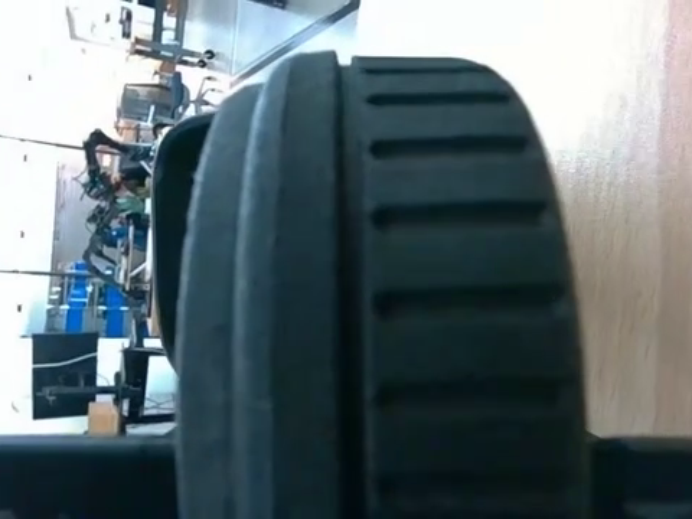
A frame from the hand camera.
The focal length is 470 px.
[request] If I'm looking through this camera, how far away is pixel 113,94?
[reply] Around 357.8 cm.
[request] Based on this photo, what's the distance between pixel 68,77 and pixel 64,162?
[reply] Around 65.1 cm.
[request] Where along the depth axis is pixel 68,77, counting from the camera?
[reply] Around 342.1 cm.
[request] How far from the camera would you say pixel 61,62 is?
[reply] Around 339.1 cm.
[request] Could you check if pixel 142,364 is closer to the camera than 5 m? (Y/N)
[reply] Y.
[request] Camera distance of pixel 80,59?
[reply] Around 344.4 cm.
